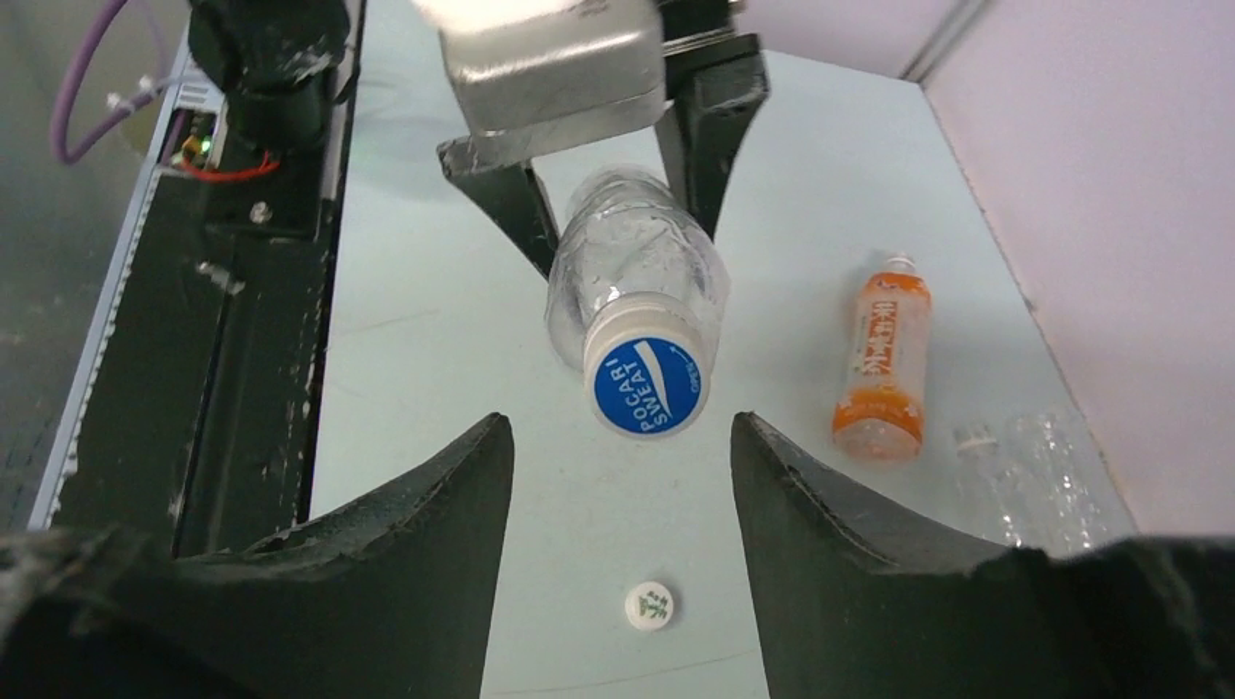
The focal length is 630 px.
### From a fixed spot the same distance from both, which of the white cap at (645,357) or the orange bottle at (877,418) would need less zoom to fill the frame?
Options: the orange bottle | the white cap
the orange bottle

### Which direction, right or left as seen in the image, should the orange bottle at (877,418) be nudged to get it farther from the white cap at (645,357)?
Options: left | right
right

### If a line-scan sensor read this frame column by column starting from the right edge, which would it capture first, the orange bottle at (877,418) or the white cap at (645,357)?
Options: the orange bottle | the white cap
the orange bottle

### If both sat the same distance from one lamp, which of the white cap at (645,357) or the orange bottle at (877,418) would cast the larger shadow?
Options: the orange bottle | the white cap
the orange bottle

